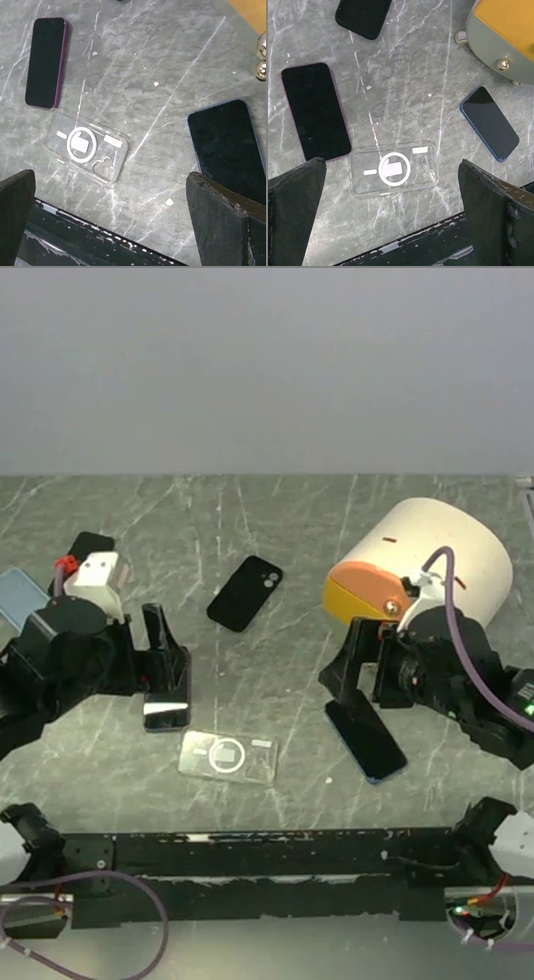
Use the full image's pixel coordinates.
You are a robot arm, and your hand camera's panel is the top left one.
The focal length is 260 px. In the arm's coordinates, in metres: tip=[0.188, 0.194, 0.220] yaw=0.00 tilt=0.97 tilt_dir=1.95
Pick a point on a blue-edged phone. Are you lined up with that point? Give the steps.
Blue-edged phone: pixel (228, 150)
Where the gripper would land if lowered vertically: (194, 158)
Error right in the image ≈ 0.041 m
Error up in the image ≈ 0.010 m
Image right, in the arm's axes = (cos(yaw), sin(yaw)) = (cos(0.00), sin(0.00)) = (1.000, 0.000)
Image up, in the arm's axes = (-sin(yaw), cos(yaw)) = (0.000, 1.000)
Move = error right * image right + error up * image up = 0.041 * (1.000, 0.000) + 0.010 * (0.000, 1.000) = (0.041, 0.010) m
New position = tip + move = (0.188, 0.194) + (0.041, 0.010) = (0.229, 0.204) m
Distance to move = sqrt(0.041^2 + 0.010^2) = 0.042 m
Lined up (within 0.02 m)? 0.042 >= 0.02, so no
